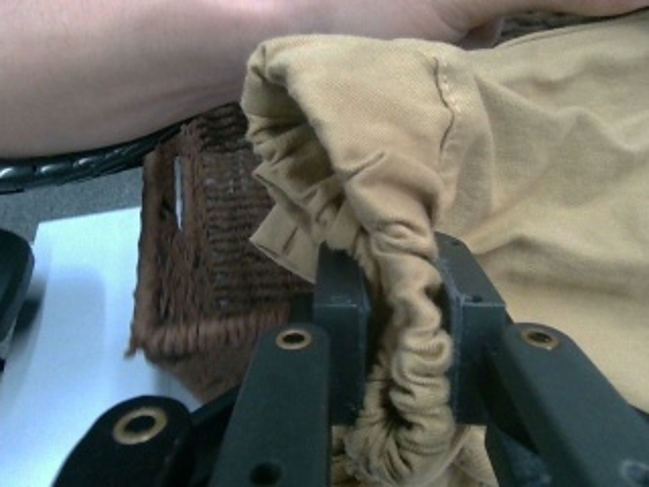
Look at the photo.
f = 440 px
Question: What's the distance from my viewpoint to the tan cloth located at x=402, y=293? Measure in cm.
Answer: approx. 7.5 centimetres

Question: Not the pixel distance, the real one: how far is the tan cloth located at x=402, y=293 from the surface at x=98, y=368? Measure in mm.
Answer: approx. 281 millimetres

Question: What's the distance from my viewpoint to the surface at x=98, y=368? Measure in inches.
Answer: approx. 11.6 inches

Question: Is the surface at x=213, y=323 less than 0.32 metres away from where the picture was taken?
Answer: yes

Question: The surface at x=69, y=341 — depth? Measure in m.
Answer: approx. 0.308 metres

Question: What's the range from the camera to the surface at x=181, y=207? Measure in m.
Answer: approx. 0.285 metres

